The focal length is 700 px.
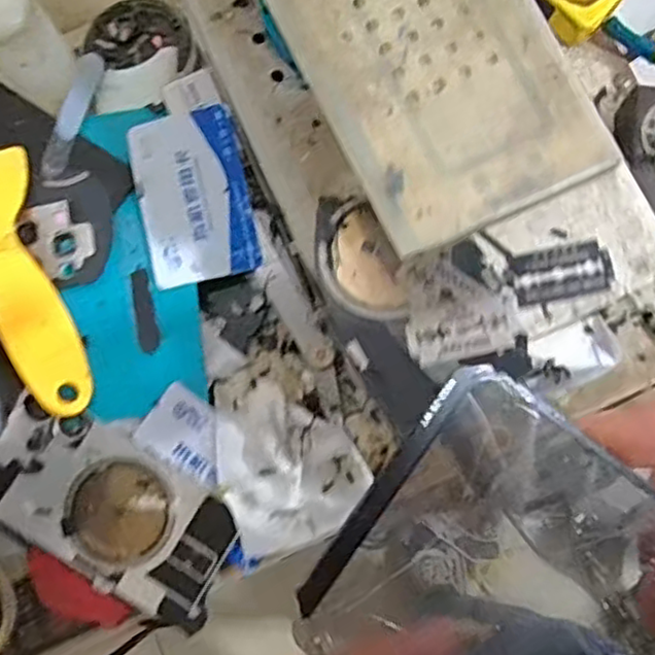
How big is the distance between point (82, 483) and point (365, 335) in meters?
0.163

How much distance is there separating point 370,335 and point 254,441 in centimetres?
9.3

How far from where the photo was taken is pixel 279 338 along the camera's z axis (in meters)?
0.357

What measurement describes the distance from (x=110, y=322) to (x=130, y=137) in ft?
0.311

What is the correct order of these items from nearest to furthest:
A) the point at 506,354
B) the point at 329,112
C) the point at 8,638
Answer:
the point at 329,112 → the point at 506,354 → the point at 8,638

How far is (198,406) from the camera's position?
0.339 metres

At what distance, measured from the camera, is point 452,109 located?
23.7cm

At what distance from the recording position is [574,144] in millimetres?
233

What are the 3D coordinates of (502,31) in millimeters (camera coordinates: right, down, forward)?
(60, -102, 242)

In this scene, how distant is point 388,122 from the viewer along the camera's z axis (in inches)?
9.34

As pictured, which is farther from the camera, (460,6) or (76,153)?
(76,153)

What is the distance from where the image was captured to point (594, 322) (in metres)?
0.342

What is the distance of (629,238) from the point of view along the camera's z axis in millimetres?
280

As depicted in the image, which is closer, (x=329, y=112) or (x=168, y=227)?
(x=329, y=112)

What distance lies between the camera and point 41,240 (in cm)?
35.2

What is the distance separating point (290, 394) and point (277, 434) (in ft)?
0.074

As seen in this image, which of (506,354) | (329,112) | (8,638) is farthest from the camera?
(8,638)

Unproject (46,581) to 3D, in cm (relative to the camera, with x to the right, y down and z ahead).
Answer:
(-13.3, 12.0, 33.0)

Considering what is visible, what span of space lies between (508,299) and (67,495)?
0.740ft

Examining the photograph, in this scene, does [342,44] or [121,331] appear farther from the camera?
[121,331]

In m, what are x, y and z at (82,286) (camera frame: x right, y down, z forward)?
(-0.122, -0.020, 0.350)

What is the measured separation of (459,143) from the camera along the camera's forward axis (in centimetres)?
23.5

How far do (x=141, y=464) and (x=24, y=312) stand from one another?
0.092 meters
